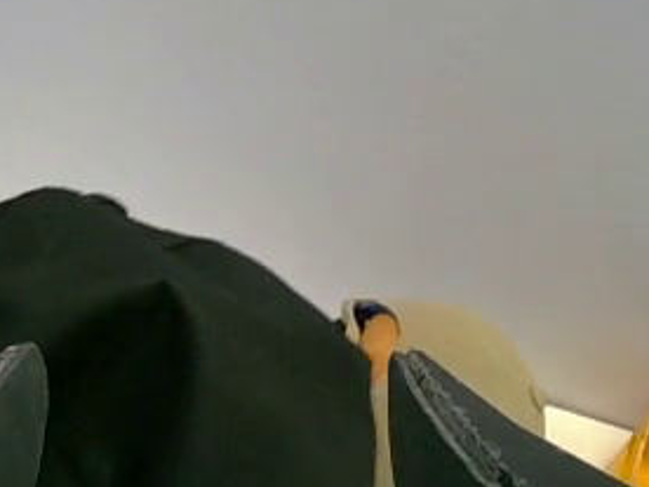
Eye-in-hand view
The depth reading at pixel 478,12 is 26 in.
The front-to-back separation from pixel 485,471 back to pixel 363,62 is 24 in.
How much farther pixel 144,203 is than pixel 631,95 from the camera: 5 in.
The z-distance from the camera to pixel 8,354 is 5 in.
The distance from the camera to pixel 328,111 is 29 in.
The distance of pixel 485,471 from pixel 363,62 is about 25 in.
